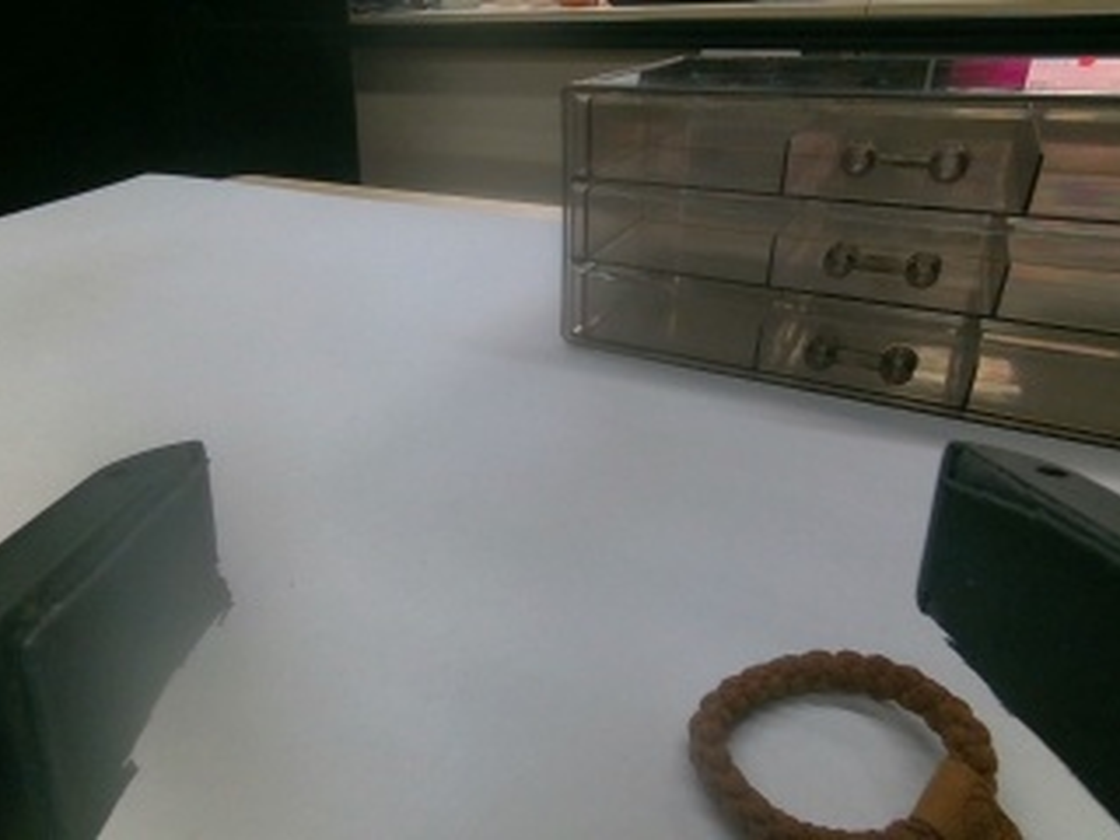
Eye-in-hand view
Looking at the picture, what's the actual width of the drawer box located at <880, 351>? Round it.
Just about 3cm.
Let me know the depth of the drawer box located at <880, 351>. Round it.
Approximately 26cm.
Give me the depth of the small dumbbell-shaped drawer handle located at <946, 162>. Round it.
I'd say 23cm.
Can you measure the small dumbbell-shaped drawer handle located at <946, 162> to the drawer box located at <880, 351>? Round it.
Approximately 6cm.
